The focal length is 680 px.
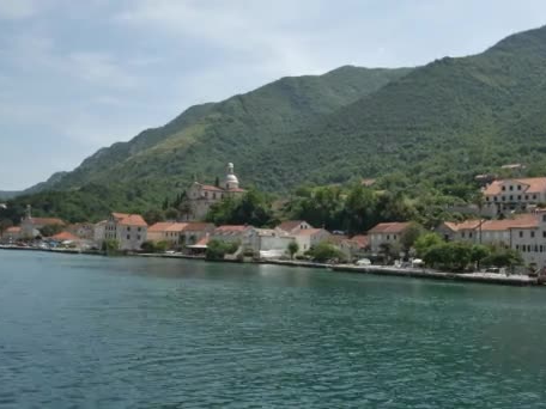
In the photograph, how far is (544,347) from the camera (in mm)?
31024

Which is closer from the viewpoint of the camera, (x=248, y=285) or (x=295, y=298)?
(x=295, y=298)

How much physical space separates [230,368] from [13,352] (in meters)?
9.24

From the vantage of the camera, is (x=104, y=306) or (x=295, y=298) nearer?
(x=104, y=306)

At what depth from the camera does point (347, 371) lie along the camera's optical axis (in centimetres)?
2565

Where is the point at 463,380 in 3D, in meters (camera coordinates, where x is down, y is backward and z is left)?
(6.47, -24.48, -7.00)

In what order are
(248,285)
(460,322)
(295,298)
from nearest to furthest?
1. (460,322)
2. (295,298)
3. (248,285)

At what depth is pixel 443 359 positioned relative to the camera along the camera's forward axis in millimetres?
28244

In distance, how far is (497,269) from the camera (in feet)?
245

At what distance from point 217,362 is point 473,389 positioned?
9.80 metres

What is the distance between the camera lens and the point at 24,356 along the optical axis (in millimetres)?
27063

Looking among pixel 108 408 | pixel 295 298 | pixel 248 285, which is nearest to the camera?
pixel 108 408

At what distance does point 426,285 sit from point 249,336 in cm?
3666

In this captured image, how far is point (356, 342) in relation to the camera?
31.8m

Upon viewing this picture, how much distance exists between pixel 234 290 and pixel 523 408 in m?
37.9

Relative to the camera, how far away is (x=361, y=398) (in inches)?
859

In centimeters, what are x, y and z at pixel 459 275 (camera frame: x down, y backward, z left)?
(764, -7162, -1995)

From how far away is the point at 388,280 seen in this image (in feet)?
238

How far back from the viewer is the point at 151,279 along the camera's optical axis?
68.0 m

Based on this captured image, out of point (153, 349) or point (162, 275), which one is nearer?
point (153, 349)

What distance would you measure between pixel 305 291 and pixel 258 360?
3057 cm

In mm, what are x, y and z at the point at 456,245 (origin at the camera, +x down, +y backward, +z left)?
(4795, -77506, -21304)

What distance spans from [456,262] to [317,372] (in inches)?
2182
